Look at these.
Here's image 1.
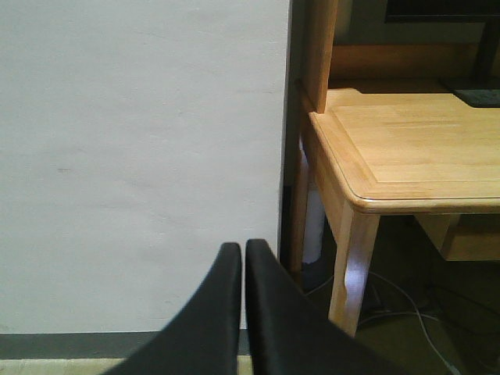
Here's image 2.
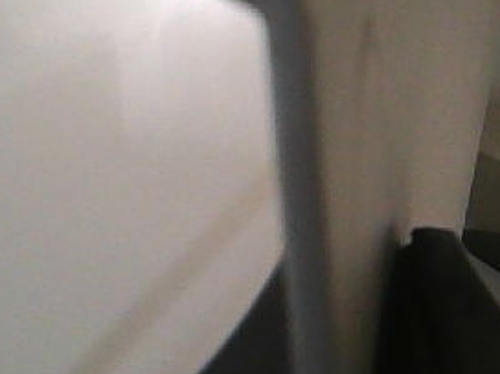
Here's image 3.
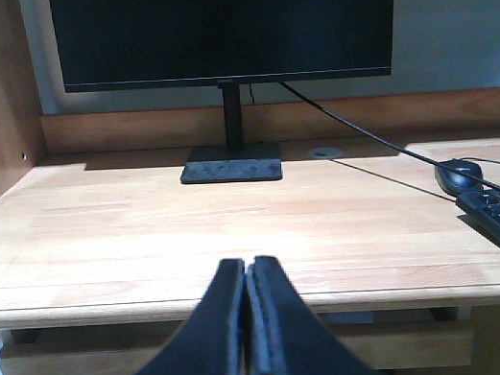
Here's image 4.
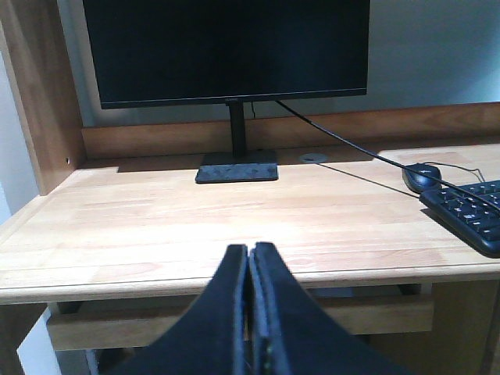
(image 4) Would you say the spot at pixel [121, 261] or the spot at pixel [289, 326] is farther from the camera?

the spot at pixel [121, 261]

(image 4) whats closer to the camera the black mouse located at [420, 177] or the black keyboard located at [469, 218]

the black keyboard

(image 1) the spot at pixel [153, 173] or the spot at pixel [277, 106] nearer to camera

the spot at pixel [277, 106]

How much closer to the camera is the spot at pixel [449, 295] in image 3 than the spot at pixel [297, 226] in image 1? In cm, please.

46.8 centimetres

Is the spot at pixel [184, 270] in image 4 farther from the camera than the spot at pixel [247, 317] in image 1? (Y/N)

Y

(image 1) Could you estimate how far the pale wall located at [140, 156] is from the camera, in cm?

approx. 79.9 centimetres

